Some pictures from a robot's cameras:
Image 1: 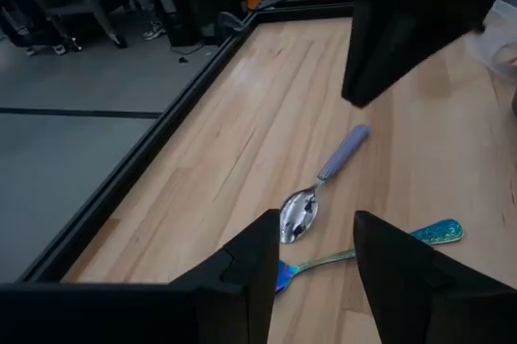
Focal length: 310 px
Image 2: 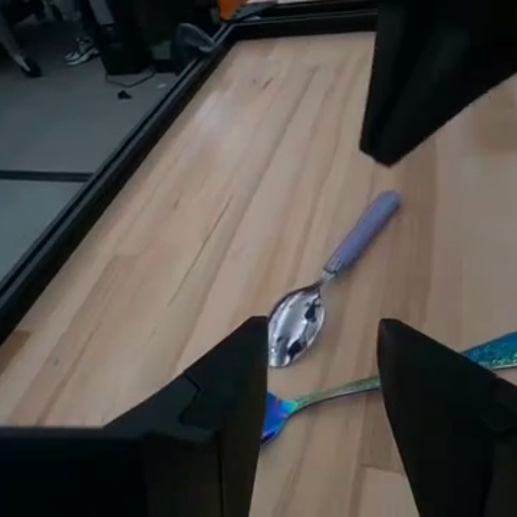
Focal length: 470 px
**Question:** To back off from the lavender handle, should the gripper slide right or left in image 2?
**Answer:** left

